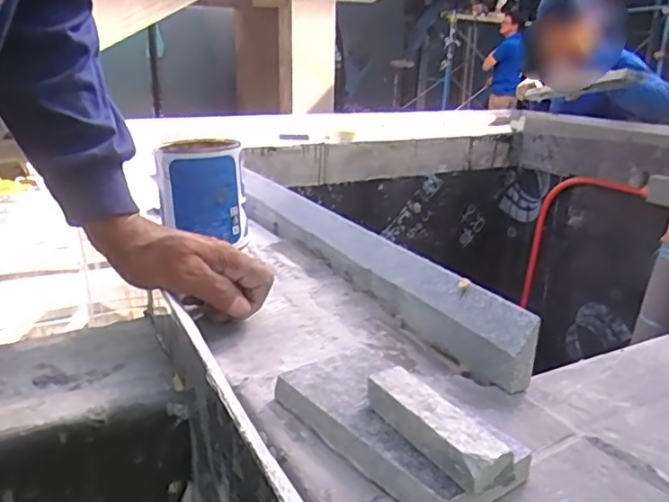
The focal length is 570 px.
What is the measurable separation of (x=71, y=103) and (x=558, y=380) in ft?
1.37

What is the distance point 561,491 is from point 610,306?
5.330 ft

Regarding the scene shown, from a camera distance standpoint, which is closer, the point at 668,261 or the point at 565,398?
the point at 565,398

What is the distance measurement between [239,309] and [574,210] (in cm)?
152.0

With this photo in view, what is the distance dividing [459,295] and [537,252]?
1531mm

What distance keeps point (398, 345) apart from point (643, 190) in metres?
1.33

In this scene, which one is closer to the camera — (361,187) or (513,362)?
(513,362)

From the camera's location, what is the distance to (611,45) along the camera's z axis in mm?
1880

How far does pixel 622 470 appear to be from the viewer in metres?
0.33

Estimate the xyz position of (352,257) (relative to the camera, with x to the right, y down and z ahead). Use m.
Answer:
(0.019, 0.007, 0.583)

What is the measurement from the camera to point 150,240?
44.1 centimetres

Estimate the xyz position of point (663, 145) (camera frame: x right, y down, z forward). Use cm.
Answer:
(89.9, -28.9, 156.3)

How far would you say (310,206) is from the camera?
0.69m

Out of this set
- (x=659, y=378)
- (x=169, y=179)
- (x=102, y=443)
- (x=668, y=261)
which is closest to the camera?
(x=102, y=443)

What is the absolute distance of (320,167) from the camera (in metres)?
1.62

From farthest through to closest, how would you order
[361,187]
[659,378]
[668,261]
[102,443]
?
[361,187], [668,261], [659,378], [102,443]

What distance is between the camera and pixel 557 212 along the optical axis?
5.977 ft

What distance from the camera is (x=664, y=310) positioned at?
1.36 metres

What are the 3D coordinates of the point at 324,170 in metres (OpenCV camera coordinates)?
(-0.029, -0.229, 1.624)

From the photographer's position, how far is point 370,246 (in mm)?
570

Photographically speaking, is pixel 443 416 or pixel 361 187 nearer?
pixel 443 416

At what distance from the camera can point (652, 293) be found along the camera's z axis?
1389mm

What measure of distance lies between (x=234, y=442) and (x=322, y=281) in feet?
1.02
